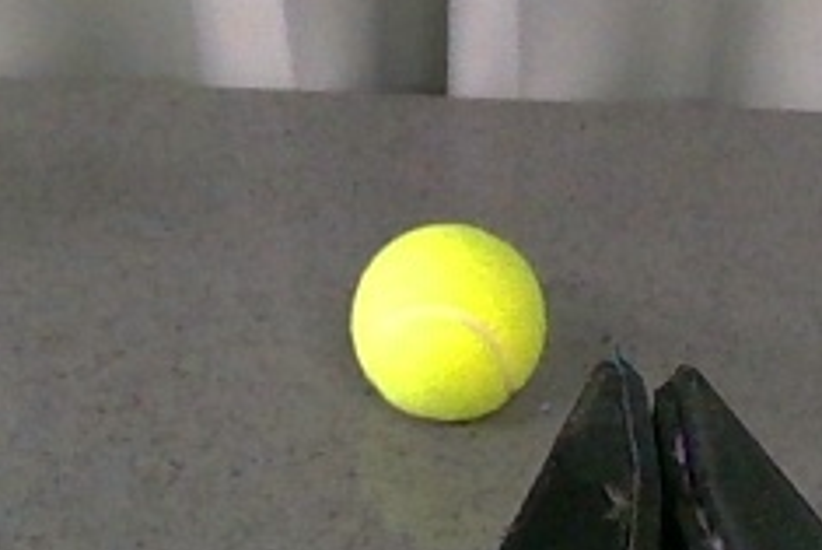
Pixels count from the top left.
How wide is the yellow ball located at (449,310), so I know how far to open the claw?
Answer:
6.6 cm
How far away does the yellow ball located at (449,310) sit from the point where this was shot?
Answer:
46.1 cm
